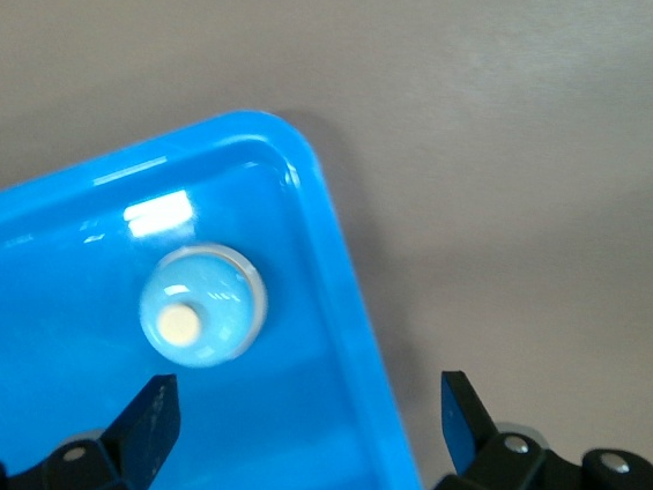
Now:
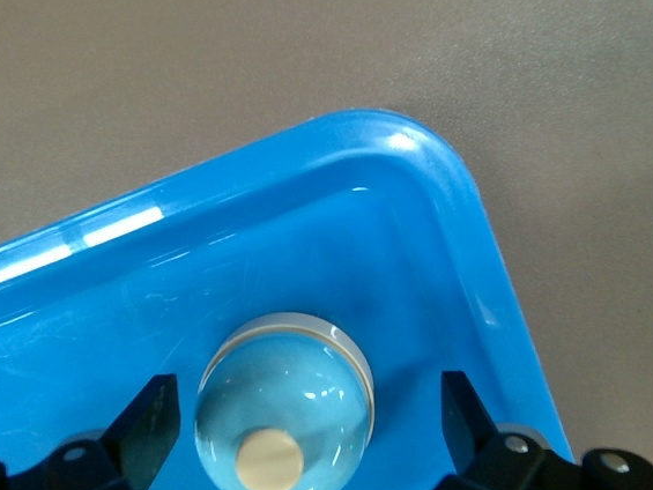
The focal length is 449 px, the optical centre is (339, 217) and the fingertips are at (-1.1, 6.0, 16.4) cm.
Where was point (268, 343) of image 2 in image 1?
[196, 259]
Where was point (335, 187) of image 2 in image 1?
[237, 161]
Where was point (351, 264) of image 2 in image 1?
[255, 214]
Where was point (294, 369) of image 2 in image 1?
[207, 275]
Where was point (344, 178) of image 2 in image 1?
[246, 155]
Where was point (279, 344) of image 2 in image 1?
[202, 261]
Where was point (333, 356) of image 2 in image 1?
[233, 270]
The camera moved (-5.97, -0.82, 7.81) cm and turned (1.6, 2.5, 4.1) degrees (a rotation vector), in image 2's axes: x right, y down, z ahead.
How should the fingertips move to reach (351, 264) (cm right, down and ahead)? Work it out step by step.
Match in image 1: (255, 214)
Lens distortion: small
With the camera's turn undone = (255, 214) rotated by (-1.6, -2.5, -4.1) degrees = (235, 233)
Parallax in x = 235 - 351 = -116 px
Pixels from centre = 235 - 339 = -104 px
Depth = (focal length · move right - pixels from centre · move ahead) / parallax = (449 · (-5.97) - (-104) · 7.81) / (-116) = (-2680.53 - (-812.24)) / (-116) = -1868.29 / (-116) = 16.1 cm
Right of the camera = (x - centre x) · depth / focal length = (351 - 339) · 16.1 / 449 = 0.4 cm
Down from the camera = (y - centre y) · depth / focal length = (264 - 217) · 16.1 / 449 = 1.7 cm
Offset = (right, down, depth) - fingertips = (0.4, 1.7, 16.1) - (-1.1, 6.0, 16.4) = (1.5, -4.3, -0.3) cm
Is that point where the fingertips would close? no
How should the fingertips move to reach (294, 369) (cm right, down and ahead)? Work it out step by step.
Match in image 1: (207, 275)
Lens distortion: small
With the camera's turn undone = (207, 275) rotated by (-1.6, -2.5, -4.1) degrees = (190, 299)
Parallax in x = 190 - 294 = -104 px
Pixels from centre = 190 - 339 = -149 px
Depth = (focal length · move right - pixels from centre · move ahead) / parallax = (449 · (-5.97) - (-149) · 7.81) / (-104) = (-2680.53 - (-1163.69)) / (-104) = -1516.84 / (-104) = 14.6 cm
Right of the camera = (x - centre x) · depth / focal length = (294 - 339) · 14.6 / 449 = -1.5 cm
Down from the camera = (y - centre y) · depth / focal length = (369 - 217) · 14.6 / 449 = 4.9 cm
Offset = (right, down, depth) - fingertips = (-1.5, 4.9, 14.6) - (-1.1, 6.0, 16.4) = (-0.4, -1.1, -1.8) cm
Is that point where the fingertips would close? maybe
